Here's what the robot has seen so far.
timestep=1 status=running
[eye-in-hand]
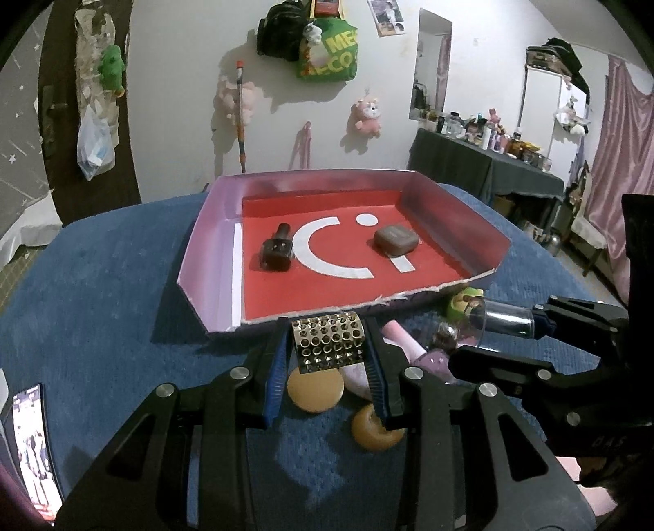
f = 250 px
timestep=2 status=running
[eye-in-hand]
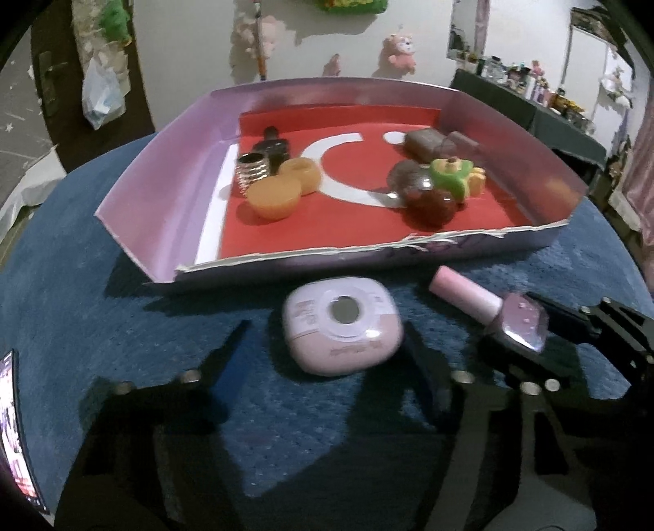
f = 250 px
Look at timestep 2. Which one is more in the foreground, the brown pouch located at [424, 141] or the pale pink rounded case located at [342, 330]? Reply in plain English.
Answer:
The nearer one is the pale pink rounded case.
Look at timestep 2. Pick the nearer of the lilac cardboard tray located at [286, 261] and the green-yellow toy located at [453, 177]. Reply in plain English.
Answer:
The nearer one is the lilac cardboard tray.
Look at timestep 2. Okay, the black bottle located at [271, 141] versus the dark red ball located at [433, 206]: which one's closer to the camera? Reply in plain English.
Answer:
The dark red ball is in front.
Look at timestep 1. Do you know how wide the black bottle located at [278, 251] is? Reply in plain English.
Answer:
About 3.3 cm across.
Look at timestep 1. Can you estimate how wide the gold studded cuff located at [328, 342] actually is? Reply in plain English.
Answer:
Around 3.0 cm, I'd say.
